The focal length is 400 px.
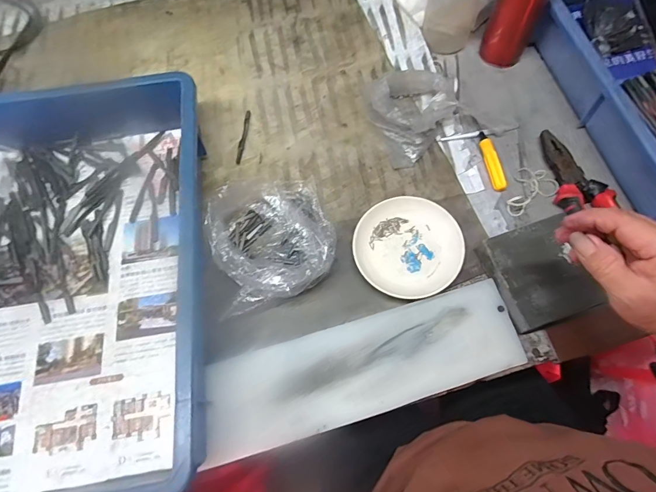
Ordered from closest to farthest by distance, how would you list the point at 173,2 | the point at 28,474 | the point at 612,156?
the point at 28,474 → the point at 612,156 → the point at 173,2

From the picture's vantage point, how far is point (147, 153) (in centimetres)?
51.1

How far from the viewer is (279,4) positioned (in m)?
0.618

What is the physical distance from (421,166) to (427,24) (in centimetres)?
22.3

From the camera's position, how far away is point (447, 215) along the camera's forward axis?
1.456ft

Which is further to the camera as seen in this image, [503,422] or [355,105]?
[355,105]

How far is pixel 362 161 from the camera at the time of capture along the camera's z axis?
50.5cm

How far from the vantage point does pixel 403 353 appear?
411 millimetres

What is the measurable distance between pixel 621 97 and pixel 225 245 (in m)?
0.453

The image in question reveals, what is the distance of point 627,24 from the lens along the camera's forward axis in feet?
1.750

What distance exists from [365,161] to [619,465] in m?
0.388

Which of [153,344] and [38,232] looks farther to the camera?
[38,232]

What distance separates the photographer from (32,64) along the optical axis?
596 mm

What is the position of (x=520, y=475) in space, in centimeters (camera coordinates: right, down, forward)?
(14.2, 16.9, 27.9)

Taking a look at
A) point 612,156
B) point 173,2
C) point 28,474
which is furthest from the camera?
point 173,2

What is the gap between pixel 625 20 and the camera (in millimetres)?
534

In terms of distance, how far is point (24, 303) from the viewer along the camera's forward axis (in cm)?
44.4

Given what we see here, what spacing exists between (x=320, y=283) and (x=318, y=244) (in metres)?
0.050

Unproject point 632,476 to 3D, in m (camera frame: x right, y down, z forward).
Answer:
(0.195, 0.147, 0.239)

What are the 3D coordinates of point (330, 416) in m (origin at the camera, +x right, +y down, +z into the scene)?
(0.003, 0.167, 0.383)

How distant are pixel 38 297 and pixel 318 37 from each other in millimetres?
491

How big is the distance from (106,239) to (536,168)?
0.518 m

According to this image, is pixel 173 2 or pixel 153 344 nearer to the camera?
pixel 153 344
